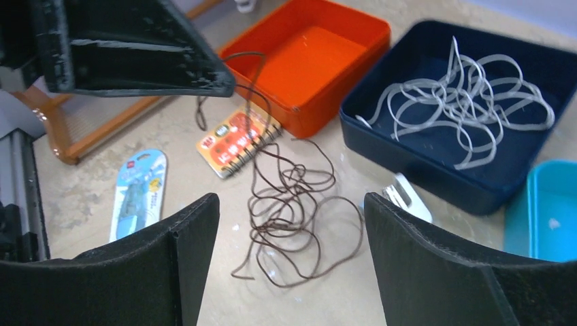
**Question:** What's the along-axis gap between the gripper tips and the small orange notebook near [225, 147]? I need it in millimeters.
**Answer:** 189 millimeters.

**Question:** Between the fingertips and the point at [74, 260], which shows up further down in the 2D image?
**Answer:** The point at [74, 260].

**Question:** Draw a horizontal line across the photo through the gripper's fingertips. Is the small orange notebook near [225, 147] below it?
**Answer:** No.

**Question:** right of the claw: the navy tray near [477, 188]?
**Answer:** Yes.

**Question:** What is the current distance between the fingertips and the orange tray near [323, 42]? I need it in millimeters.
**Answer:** 397 millimeters.

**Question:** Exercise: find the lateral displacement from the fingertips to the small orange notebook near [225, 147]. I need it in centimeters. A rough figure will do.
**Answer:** 9 centimeters left.

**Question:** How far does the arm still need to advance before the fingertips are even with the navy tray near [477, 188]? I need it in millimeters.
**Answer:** 62 millimeters.

